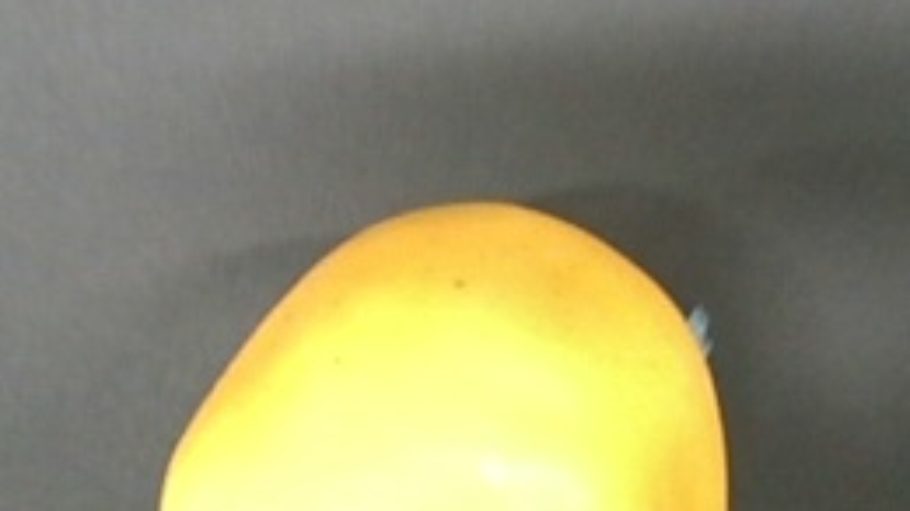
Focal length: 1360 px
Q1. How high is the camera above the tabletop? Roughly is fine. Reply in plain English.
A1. The camera is at 18 centimeters.

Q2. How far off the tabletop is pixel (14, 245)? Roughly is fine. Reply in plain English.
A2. It's 0 centimeters up.

